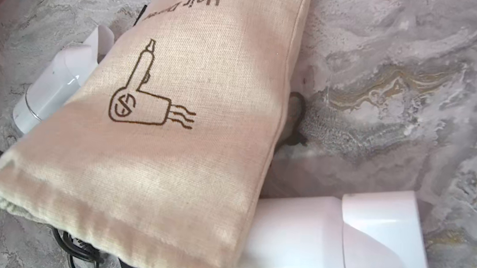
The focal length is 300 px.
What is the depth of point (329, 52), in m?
0.236
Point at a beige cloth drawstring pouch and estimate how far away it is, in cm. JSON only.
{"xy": [149, 146], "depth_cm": 21.0}
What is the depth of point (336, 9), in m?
0.236
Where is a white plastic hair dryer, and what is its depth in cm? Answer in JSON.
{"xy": [62, 78], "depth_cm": 34.6}
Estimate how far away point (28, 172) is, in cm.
20.7
